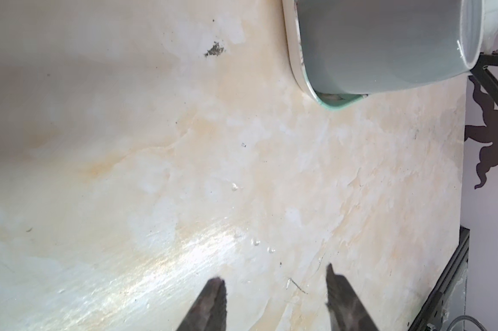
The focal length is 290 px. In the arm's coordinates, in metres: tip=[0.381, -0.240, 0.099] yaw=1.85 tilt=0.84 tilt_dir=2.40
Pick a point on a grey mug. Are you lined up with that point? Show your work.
Grey mug: pixel (384, 31)
Going straight down, the gripper lands at: (162, 225)
Gap right in the image ≈ 0.098 m
Gap up in the image ≈ 0.100 m
Image right, in the arm's axes = (cos(yaw), sin(yaw)) = (cos(1.85), sin(1.85)) = (-0.276, 0.961)
Image up, in the arm's axes = (-sin(yaw), cos(yaw)) = (-0.961, -0.276)
Move = gap right * image right + gap up * image up = 0.098 * (-0.276, 0.961) + 0.100 * (-0.961, -0.276) = (-0.123, 0.067) m
Target = tip + move = (0.381, -0.240) + (-0.123, 0.067) = (0.258, -0.173) m
Distance to move = sqrt((-0.123)^2 + 0.067^2) = 0.140 m
Lined up (within 0.02 m)? 0.140 >= 0.02, so no
